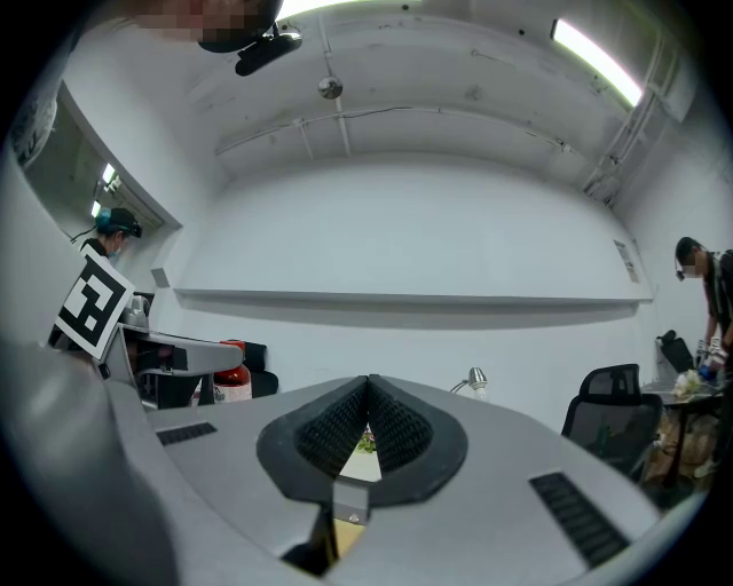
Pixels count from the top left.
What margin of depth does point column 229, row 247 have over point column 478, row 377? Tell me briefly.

Estimated 0.77 meters.

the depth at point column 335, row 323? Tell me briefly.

Around 1.05 meters.

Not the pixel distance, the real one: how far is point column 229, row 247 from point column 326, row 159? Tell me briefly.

~1.39 meters

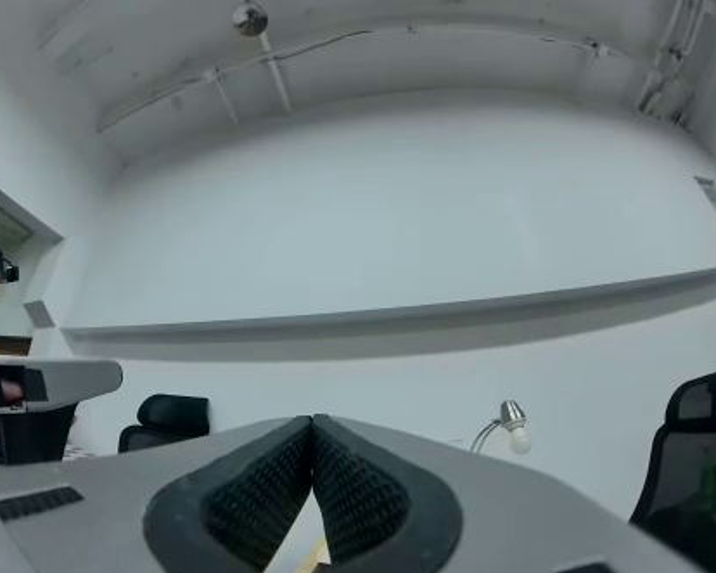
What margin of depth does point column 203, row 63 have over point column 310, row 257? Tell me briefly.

Estimated 0.25 meters.

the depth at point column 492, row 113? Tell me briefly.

Around 1.54 meters.

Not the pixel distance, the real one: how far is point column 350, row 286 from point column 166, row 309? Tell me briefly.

~0.91 meters

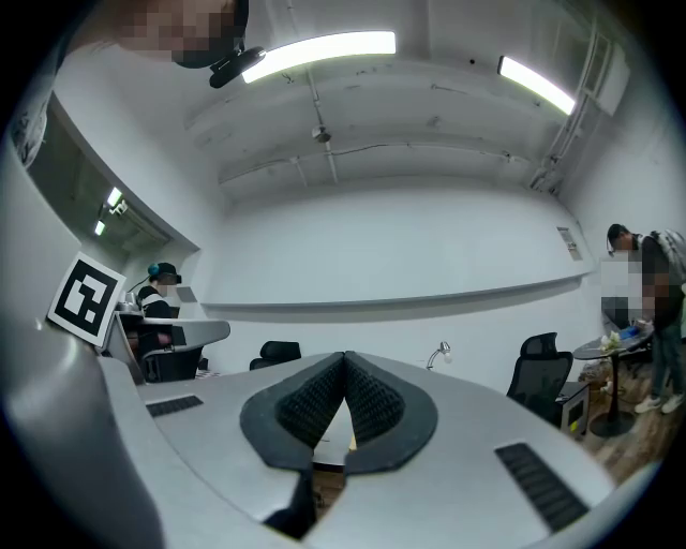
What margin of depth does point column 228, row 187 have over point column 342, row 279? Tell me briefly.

Estimated 0.60 meters.

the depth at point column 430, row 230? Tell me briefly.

Around 1.52 meters.

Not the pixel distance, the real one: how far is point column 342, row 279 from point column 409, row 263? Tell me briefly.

~0.62 meters

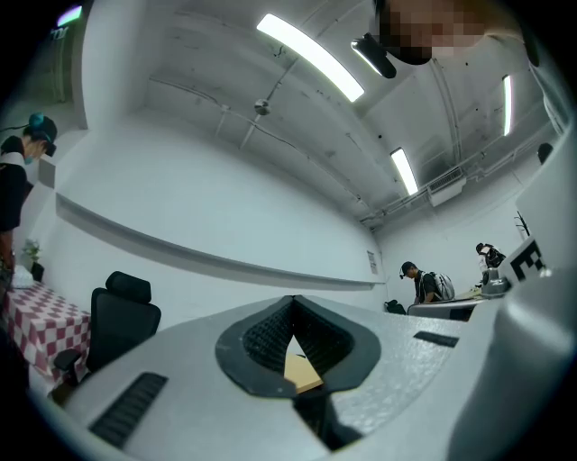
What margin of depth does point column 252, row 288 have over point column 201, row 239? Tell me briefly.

Estimated 0.25 meters.

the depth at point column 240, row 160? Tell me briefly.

Around 1.72 meters.

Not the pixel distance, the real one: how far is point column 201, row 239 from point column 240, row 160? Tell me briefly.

~1.25 meters

